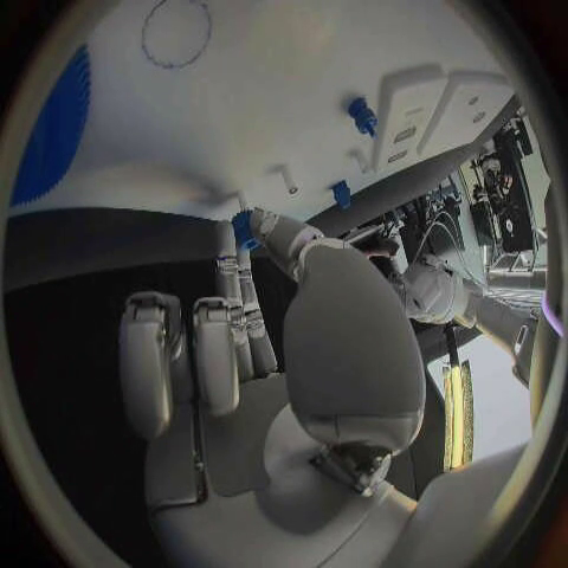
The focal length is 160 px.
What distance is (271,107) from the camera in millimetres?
69

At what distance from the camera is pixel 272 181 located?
0.461ft

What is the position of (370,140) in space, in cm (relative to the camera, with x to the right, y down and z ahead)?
(8.9, -11.3, 11.6)

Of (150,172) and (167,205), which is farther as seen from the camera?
(167,205)

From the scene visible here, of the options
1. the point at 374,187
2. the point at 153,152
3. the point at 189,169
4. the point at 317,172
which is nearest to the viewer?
the point at 153,152

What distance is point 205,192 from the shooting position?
11.4cm

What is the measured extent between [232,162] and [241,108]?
0.125 ft

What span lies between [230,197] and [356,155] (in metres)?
0.136

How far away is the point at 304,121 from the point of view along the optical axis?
0.280ft

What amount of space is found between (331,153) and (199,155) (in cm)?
11.5

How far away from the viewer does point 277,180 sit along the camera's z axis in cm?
14.1

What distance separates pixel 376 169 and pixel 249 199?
0.160m

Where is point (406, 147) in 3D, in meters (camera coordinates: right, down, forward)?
(0.146, -0.127, 0.123)

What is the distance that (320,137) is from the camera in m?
0.104

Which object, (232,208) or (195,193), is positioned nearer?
(195,193)

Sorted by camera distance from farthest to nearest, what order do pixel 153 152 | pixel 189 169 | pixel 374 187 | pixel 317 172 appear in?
pixel 374 187
pixel 317 172
pixel 189 169
pixel 153 152

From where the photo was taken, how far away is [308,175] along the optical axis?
152 mm

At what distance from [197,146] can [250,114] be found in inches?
1.34

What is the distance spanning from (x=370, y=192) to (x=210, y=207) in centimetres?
28.1

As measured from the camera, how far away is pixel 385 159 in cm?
13.9

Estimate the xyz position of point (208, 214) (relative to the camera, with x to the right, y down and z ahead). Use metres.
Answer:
(-0.070, -0.056, 0.145)

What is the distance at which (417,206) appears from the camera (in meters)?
0.552

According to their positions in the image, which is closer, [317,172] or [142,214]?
[142,214]
